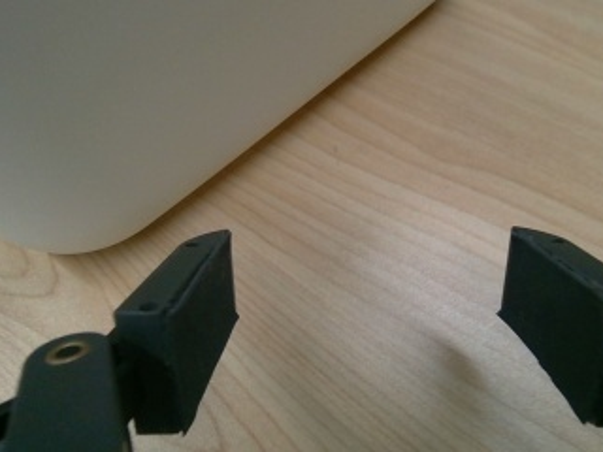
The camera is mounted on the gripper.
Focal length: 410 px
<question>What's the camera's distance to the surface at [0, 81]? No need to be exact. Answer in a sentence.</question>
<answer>The surface at [0, 81] has a depth from the camera of 75 millimetres.</answer>
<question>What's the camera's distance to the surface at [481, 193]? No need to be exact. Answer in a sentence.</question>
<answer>The surface at [481, 193] has a depth from the camera of 148 millimetres.</answer>
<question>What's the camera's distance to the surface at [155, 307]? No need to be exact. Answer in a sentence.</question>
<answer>The surface at [155, 307] has a depth from the camera of 67 millimetres.</answer>
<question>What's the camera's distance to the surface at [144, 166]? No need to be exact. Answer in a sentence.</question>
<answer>The surface at [144, 166] has a depth from the camera of 106 millimetres.</answer>
